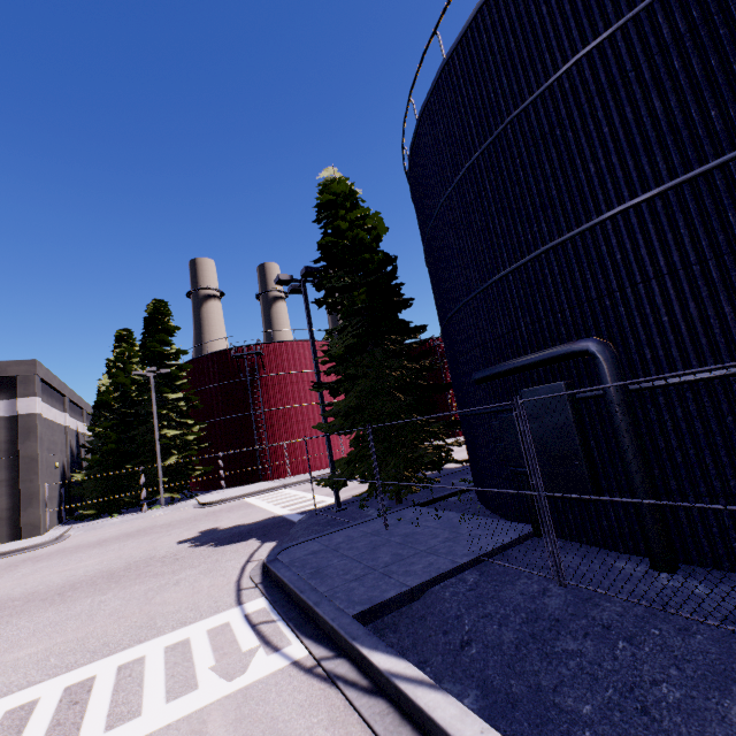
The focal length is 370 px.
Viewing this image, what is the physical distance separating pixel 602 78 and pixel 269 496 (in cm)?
2379

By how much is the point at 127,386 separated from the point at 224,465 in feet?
35.7

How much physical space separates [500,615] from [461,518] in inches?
149

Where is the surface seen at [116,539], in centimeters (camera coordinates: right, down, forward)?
(-1217, 833, 1783)

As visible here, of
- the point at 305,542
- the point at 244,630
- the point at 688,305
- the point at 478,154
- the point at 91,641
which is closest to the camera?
the point at 688,305

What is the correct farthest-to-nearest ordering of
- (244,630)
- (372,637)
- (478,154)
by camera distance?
(478,154) > (244,630) > (372,637)

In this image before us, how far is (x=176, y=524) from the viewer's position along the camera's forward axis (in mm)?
18984

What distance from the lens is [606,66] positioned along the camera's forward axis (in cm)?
658

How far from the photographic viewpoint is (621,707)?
3973 millimetres

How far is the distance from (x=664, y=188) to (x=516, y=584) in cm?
706

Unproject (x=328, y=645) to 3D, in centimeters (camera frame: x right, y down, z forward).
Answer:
(-61, 425, 564)

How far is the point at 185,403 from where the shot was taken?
30.3 metres

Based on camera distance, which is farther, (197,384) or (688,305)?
(197,384)

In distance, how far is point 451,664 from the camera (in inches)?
200

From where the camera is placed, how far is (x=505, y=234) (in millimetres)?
8555

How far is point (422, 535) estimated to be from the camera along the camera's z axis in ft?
31.0

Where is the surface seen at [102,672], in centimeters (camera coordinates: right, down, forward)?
(-445, 510, 617)

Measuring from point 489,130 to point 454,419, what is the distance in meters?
8.61

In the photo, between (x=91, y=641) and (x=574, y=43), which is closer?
(x=574, y=43)

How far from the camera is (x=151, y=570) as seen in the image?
37.9 ft

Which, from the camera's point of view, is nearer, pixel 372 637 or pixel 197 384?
pixel 372 637

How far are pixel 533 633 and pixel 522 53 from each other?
35.5 ft

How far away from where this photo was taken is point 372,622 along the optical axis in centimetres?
615
